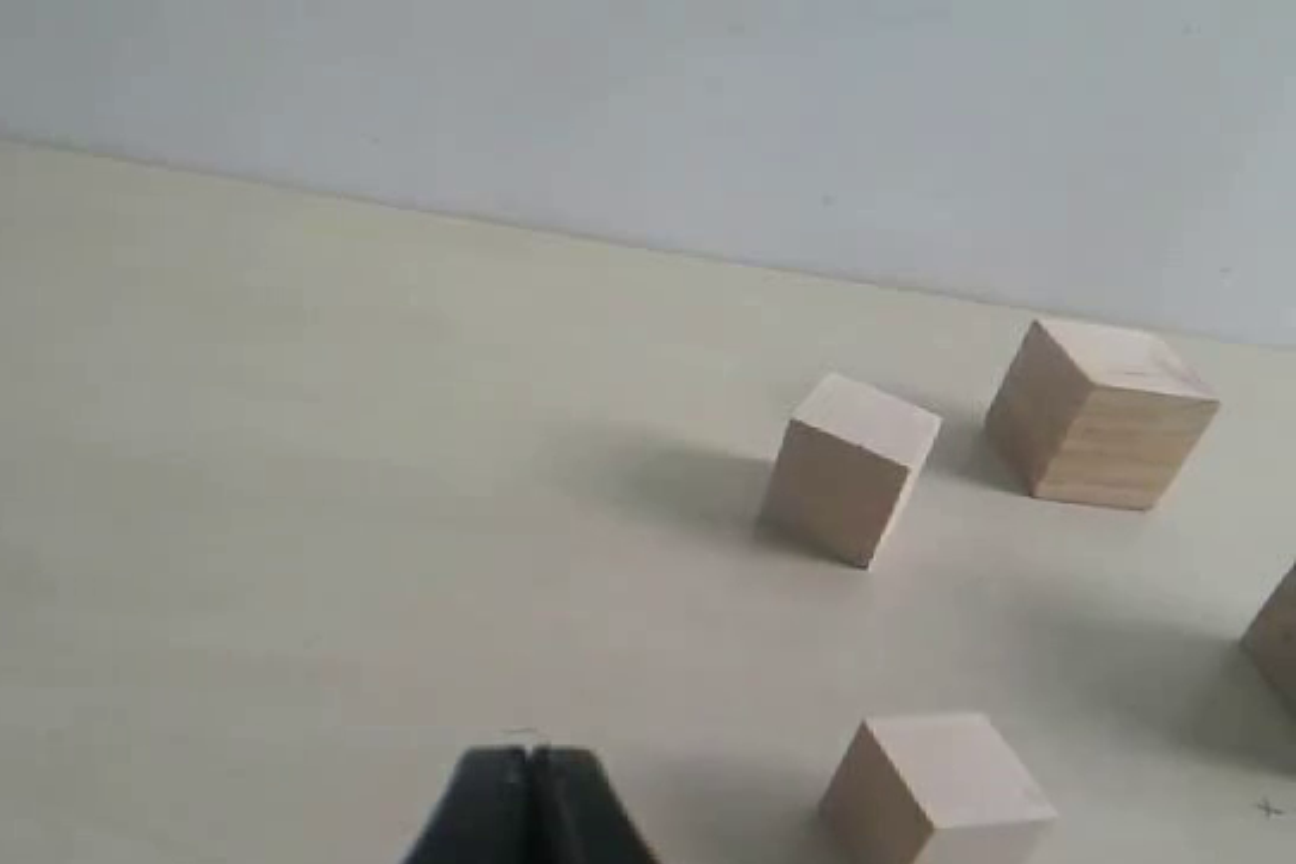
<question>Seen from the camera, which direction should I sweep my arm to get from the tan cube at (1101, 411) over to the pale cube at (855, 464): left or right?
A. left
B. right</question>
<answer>A</answer>
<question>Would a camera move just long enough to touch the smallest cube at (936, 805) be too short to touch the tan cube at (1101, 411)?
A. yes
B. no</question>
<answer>A</answer>
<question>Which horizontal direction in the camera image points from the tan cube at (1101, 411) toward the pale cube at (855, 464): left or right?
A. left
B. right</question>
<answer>A</answer>
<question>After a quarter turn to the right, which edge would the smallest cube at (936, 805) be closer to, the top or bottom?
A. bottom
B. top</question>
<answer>A</answer>
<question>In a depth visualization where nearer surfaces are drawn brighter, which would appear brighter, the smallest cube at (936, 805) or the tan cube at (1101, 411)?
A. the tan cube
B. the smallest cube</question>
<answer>B</answer>
